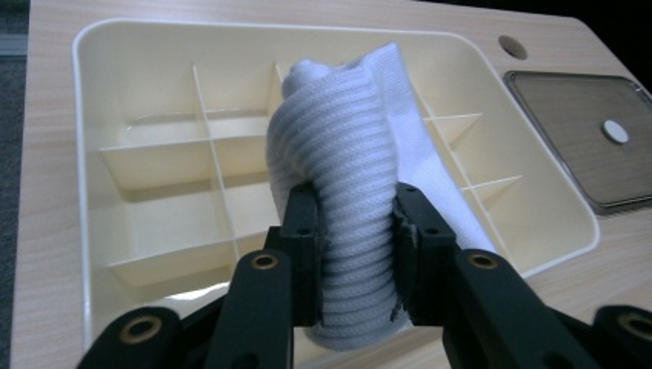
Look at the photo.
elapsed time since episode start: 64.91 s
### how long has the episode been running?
The episode has been running for 64.91 s.

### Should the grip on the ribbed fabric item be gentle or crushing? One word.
Gentle

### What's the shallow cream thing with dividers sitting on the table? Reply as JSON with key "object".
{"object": "compartment tray"}

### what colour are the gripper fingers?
Black

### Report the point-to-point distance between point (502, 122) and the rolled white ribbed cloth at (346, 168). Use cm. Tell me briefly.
Point (502, 122) and the rolled white ribbed cloth at (346, 168) sit about 23.7 cm from each other.

